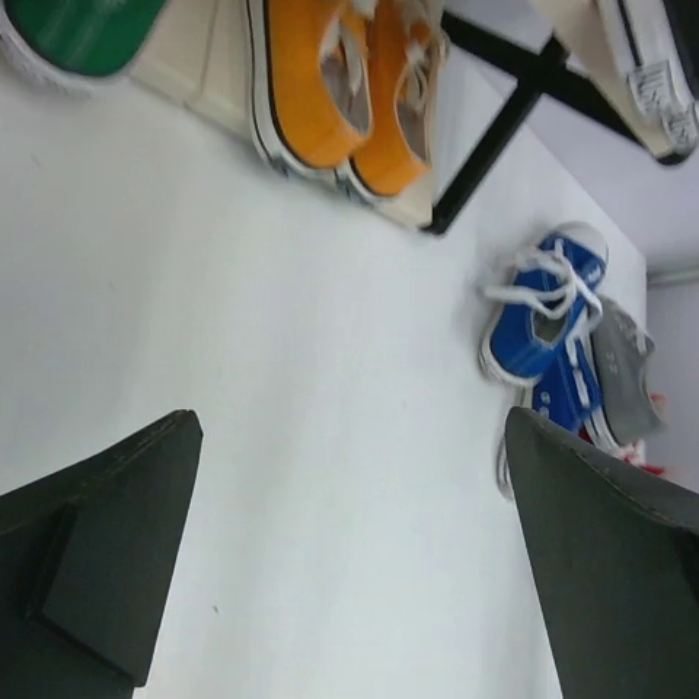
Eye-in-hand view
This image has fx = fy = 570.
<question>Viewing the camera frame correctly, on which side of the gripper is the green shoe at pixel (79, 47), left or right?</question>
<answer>Left.</answer>
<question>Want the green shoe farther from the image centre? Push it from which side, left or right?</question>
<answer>Right.</answer>
